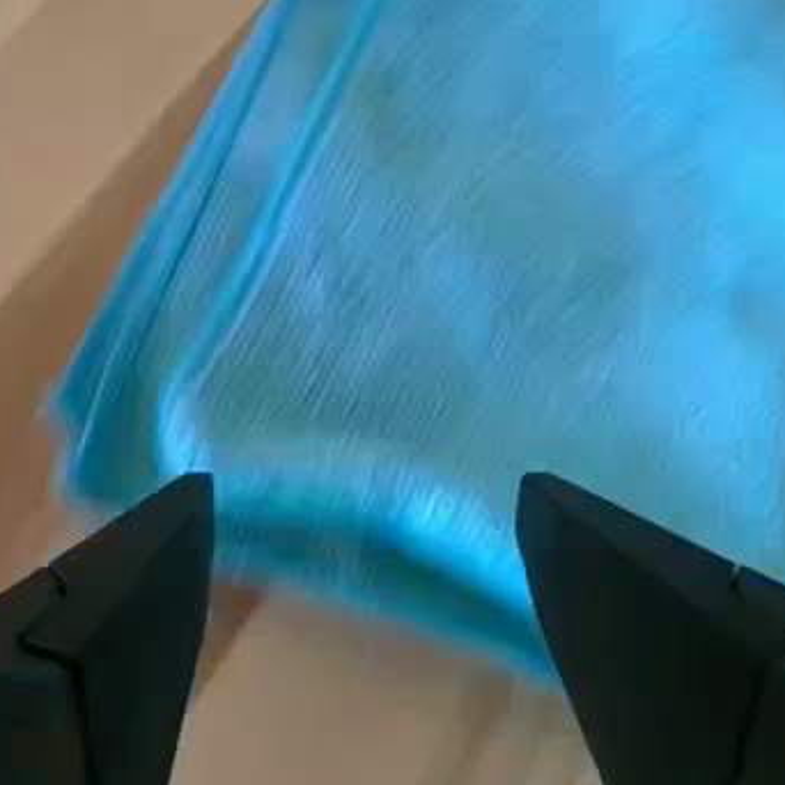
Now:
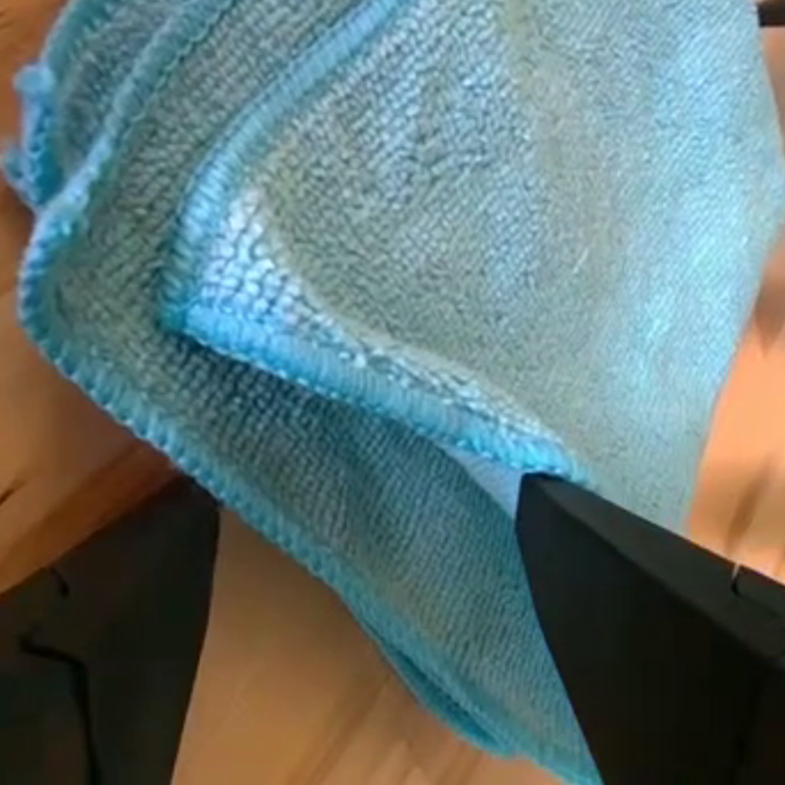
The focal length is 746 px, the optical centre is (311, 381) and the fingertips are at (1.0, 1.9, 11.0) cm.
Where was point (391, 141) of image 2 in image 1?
[311, 296]
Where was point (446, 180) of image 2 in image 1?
[374, 292]
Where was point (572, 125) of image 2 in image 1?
[497, 184]
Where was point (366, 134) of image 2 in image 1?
[283, 300]
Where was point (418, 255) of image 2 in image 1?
[364, 353]
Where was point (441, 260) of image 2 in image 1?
[397, 348]
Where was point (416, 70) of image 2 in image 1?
[308, 242]
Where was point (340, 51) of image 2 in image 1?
[245, 271]
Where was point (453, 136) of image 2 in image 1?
[363, 260]
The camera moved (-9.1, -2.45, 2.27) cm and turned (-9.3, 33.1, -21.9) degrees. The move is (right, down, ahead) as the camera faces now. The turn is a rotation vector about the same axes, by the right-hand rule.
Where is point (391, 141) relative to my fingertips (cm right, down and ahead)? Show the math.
Match in image 1: (311, 296)
Lens distortion: small
Corrected for the turn = (311, 296) rotated by (9.3, -33.1, 21.9) degrees = (-102, 55)
Parallax in x = -102 - 391 = -493 px
Pixels from centre = -102 - 311 = -413 px
Depth = (focal length × move right - pixels from centre × move ahead) / parallax = (746 × (-9.1) - (-413) × 2.27) / (-493) = (-6788.6 - (-937.51)) / (-493) = -5851.09 / (-493) = 11.9 cm
Right of the camera = (x - centre x) × depth / focal length = (391 - 311) × 11.9 / 746 = 1.3 cm
Down from the camera = (y - centre y) × depth / focal length = (141 - 381) × 11.9 / 746 = -3.8 cm
Offset = (right, down, depth) - fingertips = (1.3, -3.8, 11.9) - (1.0, 1.9, 11.0) = (0.3, -5.7, 0.9) cm
Between the fingers? no
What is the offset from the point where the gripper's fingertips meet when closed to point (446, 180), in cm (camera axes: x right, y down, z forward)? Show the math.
Match in image 1: (374, 292)
Lens distortion: small
Corrected for the turn = (374, 292) rotated by (9.3, -33.1, 21.9) degrees = (-22, 91)
Parallax in x = -22 - 446 = -468 px
Pixels from centre = -22 - 311 = -333 px
Depth = (focal length × move right - pixels from centre × move ahead) / parallax = (746 × (-9.1) - (-333) × 2.27) / (-468) = (-6788.6 - (-755.91)) / (-468) = -6032.69 / (-468) = 12.9 cm
Right of the camera = (x - centre x) × depth / focal length = (446 - 311) × 12.9 / 746 = 2.3 cm
Down from the camera = (y - centre y) × depth / focal length = (180 - 381) × 12.9 / 746 = -3.5 cm
Offset = (right, down, depth) - fingertips = (2.3, -3.5, 12.9) - (1.0, 1.9, 11.0) = (1.3, -5.4, 1.9) cm
Between the fingers? no
